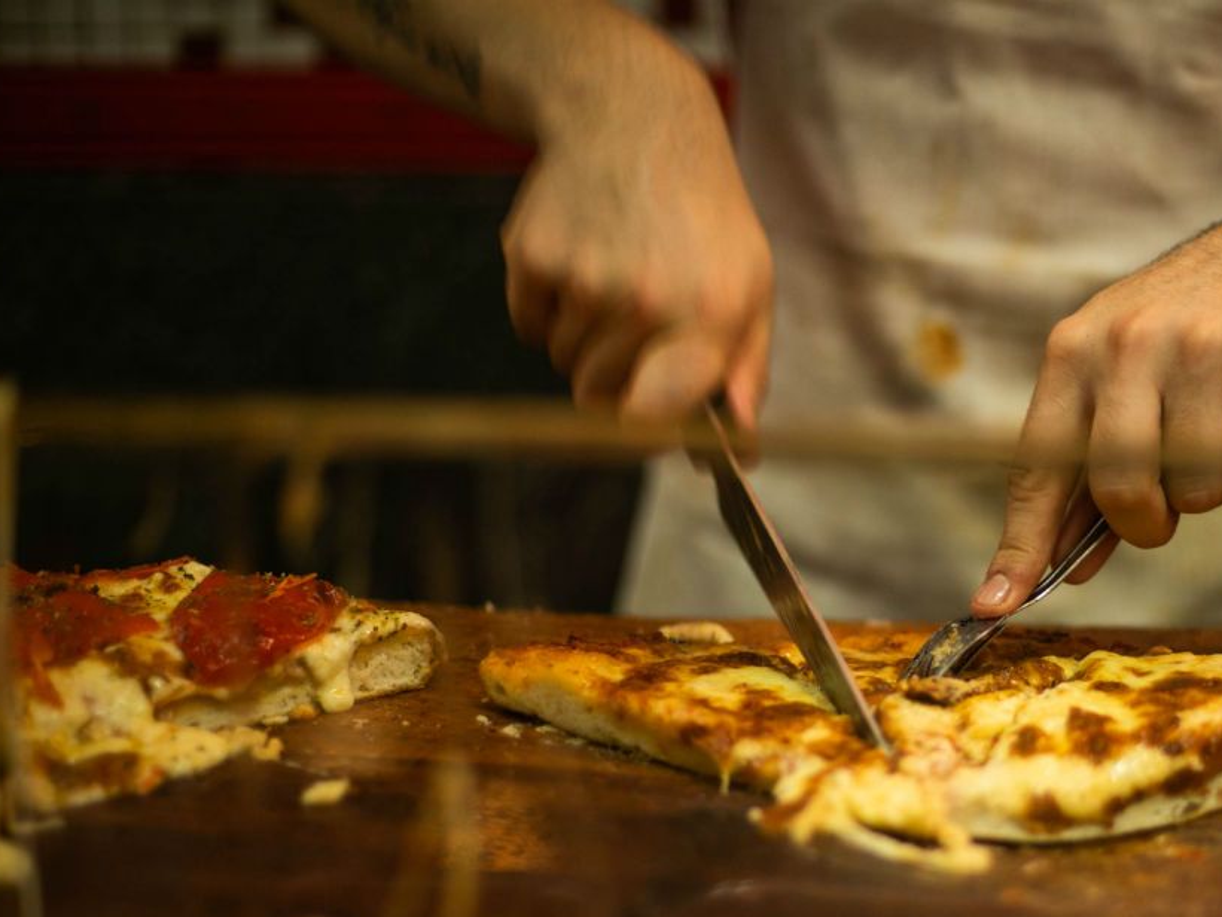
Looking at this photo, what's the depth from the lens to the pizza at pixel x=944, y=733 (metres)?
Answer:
~0.774 m
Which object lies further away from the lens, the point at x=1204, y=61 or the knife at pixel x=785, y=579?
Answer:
the point at x=1204, y=61
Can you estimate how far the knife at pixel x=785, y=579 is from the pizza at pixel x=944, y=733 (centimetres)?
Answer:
~9.2 cm
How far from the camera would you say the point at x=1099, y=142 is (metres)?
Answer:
~1.039 m
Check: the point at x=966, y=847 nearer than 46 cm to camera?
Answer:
no
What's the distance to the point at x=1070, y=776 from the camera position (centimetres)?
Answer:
~73.7 cm
